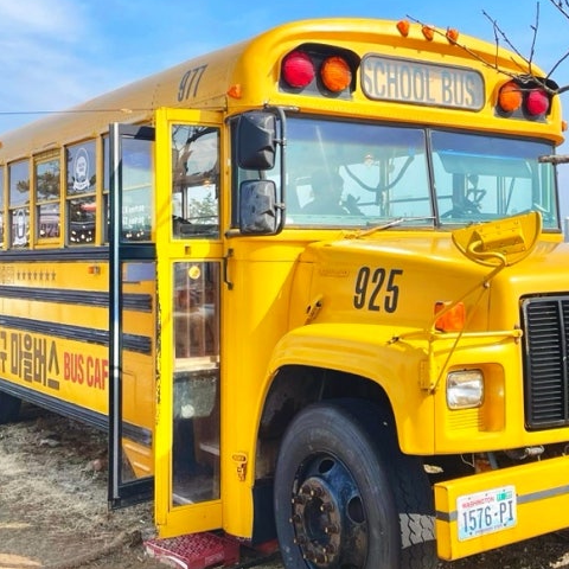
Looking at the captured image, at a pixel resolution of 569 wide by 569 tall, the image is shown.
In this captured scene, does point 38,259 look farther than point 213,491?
Yes

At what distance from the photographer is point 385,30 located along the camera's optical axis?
3.91 meters

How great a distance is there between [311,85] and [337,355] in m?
1.31

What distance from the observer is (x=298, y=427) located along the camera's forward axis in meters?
3.47

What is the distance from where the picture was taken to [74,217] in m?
5.20

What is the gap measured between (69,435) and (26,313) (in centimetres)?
146

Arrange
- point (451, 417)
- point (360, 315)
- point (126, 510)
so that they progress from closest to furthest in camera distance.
point (451, 417) → point (360, 315) → point (126, 510)

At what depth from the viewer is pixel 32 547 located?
4.56m

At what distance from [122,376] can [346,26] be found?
6.69 feet

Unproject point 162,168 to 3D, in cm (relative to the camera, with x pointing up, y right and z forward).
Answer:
(51, -54, 377)

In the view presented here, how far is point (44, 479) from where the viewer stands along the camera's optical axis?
584 cm

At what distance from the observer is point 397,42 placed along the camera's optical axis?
13.0 feet

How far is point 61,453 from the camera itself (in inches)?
256

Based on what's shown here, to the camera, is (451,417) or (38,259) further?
(38,259)

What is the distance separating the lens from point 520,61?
4.31m

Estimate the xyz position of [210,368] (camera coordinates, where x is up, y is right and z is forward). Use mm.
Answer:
(-383, -339, 3958)

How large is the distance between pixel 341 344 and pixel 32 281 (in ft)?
10.9

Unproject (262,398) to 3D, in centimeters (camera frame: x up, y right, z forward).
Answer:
(-49, -9, 371)

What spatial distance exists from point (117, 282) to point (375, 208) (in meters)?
1.22

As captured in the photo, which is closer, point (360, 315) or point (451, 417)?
point (451, 417)

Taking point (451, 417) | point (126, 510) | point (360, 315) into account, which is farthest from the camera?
point (126, 510)

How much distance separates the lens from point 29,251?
231 inches

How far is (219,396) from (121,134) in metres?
1.27
